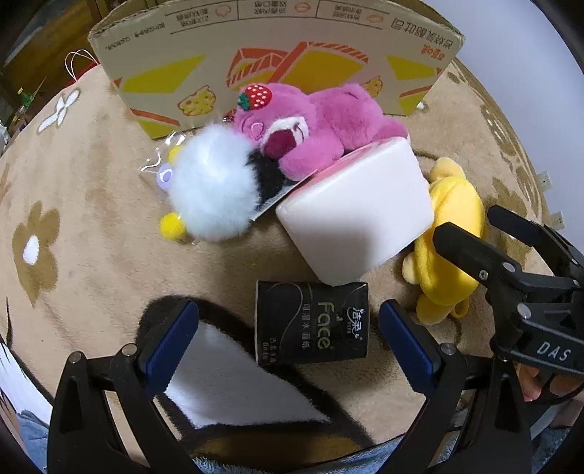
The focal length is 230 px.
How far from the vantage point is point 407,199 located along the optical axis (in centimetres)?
9.8

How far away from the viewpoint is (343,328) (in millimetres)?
113

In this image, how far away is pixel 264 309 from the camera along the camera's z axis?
0.111 metres

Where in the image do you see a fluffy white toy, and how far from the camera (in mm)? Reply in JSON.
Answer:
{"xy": [214, 189], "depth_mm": 98}

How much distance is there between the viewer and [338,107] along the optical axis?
4.35 inches

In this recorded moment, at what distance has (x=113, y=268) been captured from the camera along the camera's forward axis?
0.123 metres

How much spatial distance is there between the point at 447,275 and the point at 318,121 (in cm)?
11.8

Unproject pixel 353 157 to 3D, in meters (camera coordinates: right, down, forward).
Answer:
(0.032, -0.040, 0.103)

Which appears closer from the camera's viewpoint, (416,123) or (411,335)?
(411,335)

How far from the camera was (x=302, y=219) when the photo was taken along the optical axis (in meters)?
0.098

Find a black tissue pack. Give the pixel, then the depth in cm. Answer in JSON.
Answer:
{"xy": [312, 322], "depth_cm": 11.2}

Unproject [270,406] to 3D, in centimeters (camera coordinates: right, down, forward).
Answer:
(-1.2, 11.1, 11.8)

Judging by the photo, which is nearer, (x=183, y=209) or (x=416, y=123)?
(x=183, y=209)

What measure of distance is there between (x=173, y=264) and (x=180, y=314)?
0.052m

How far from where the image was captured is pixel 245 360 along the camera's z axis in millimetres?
122

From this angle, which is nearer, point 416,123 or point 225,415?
point 225,415

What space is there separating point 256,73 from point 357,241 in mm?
117

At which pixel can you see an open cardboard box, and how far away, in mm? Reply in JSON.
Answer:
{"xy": [277, 61], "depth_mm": 105}

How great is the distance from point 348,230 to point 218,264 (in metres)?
0.081

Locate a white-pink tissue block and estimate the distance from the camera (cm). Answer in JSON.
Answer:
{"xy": [356, 215], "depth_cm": 9.8}

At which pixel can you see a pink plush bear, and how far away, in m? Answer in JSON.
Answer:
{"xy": [310, 127], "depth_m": 0.115}

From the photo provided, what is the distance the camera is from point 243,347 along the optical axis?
12.4cm

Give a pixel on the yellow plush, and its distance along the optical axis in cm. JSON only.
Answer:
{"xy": [457, 203], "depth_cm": 10.4}
